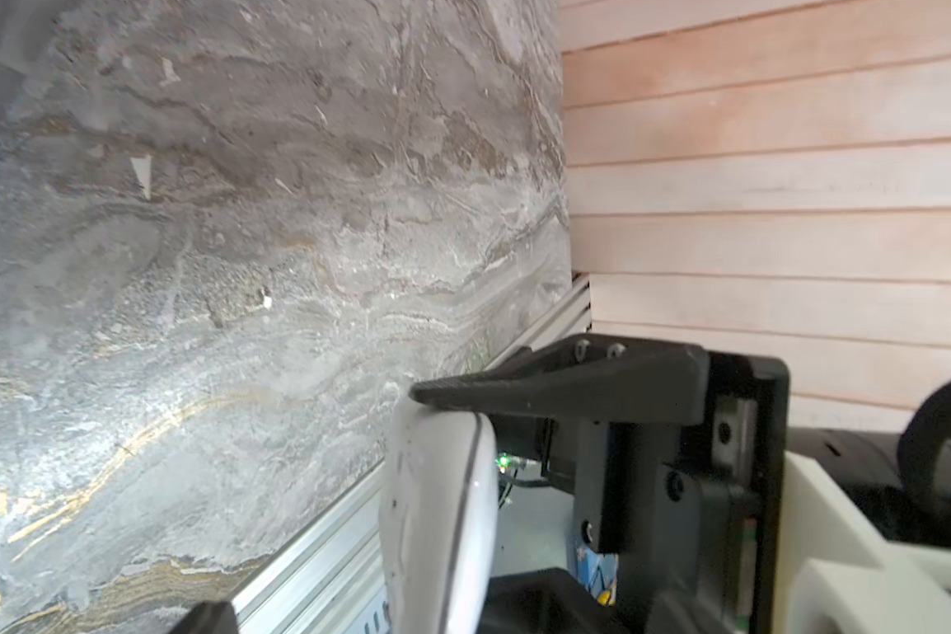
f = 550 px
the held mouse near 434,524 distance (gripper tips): 4 centimetres
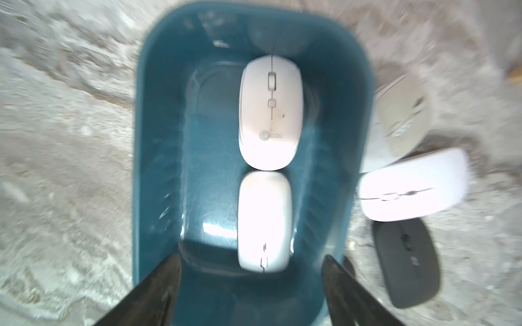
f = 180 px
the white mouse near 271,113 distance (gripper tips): 11 centimetres
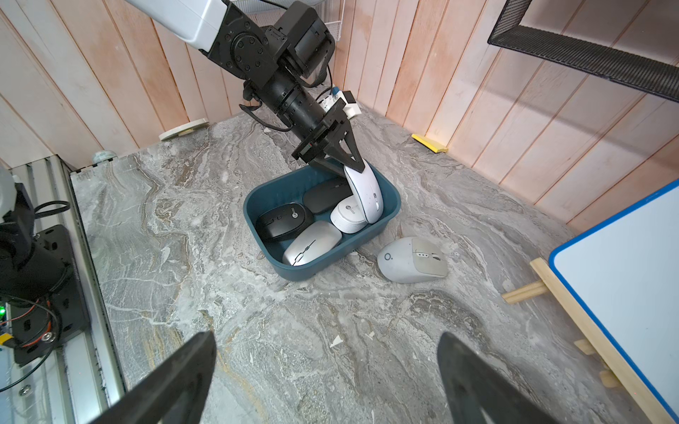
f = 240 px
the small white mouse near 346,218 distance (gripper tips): 32 centimetres
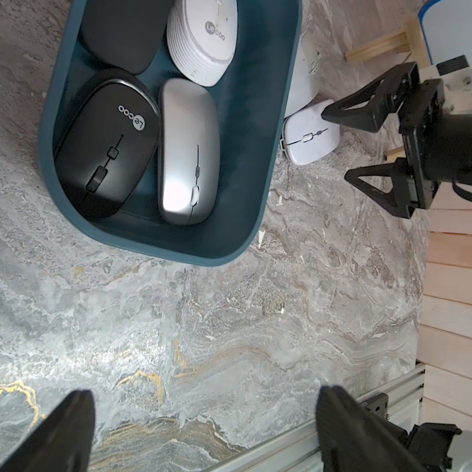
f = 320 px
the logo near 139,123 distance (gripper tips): 17 centimetres
